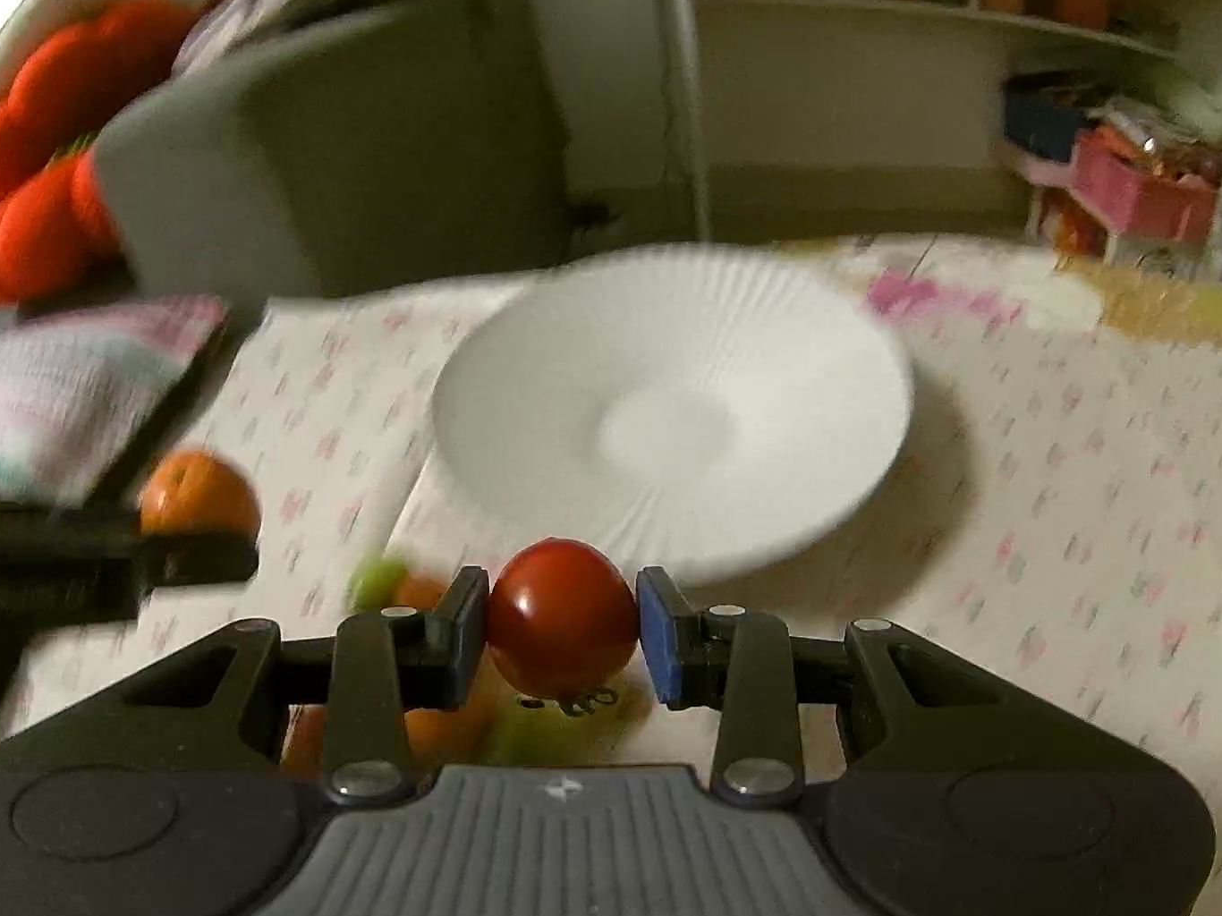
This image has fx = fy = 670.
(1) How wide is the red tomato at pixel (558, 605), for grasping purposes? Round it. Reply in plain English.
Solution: About 0.03 metres.
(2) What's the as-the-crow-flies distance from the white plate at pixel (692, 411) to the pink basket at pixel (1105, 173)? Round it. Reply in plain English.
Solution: About 0.99 metres, straight-line.
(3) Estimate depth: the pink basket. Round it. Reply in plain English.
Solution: 0.74 metres or so.
